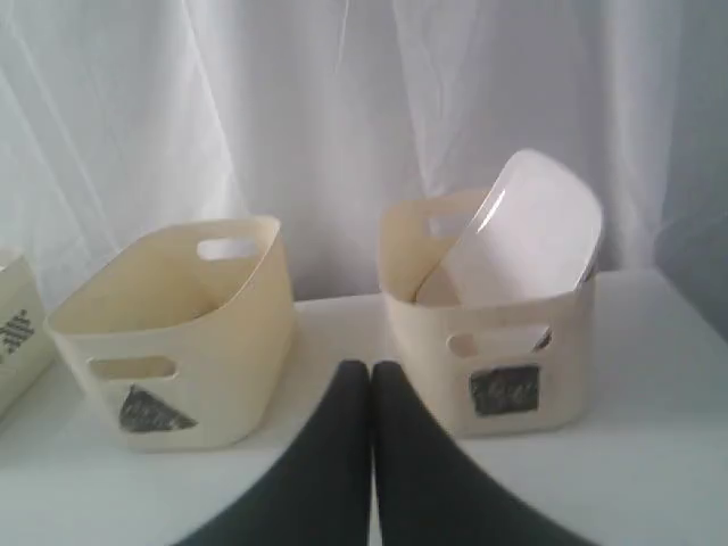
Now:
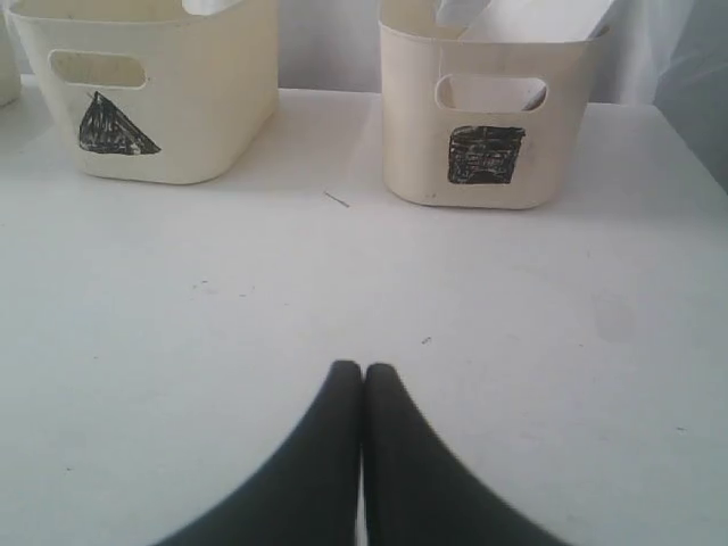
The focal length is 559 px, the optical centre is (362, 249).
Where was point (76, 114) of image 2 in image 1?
[116, 404]
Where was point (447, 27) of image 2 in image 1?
[445, 236]
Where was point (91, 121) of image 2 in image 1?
[130, 408]
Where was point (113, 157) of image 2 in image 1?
[153, 434]
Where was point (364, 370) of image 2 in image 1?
on the gripper
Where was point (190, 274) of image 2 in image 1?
out of view
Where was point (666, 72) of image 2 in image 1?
[660, 235]
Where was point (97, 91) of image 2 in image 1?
[133, 384]
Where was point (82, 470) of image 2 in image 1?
out of view
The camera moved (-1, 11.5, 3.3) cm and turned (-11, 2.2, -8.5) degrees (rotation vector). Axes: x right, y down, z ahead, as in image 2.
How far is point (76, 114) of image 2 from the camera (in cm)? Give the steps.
In image 1: (116, 404)
Lens distortion: small
Without the rotation = (116, 404) rotated by (11, -2.2, 8.5) degrees = (85, 256)
Shift in y = 256 - 114 = 142 px
Pixels from centre = 256 - 249 = 7 px
Depth = (focal length * move down - pixels from centre * move ahead) / shift = (559 * 11.5 - 7 * 3.3) / 142 = (6428.5 - 23.1) / 142 = 6405.4 / 142 = 45.1 cm
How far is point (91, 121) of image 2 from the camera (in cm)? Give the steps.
In image 1: (130, 408)
Lens distortion: small
Without the rotation = (130, 408) rotated by (11, -2.2, 8.5) degrees = (99, 262)
Shift in y = 262 - 121 = 141 px
Pixels from centre = 262 - 249 = 13 px
Depth = (focal length * move down - pixels from centre * move ahead) / shift = (559 * 11.5 - 13 * 3.3) / 141 = (6428.5 - 42.9) / 141 = 6385.6 / 141 = 45.3 cm
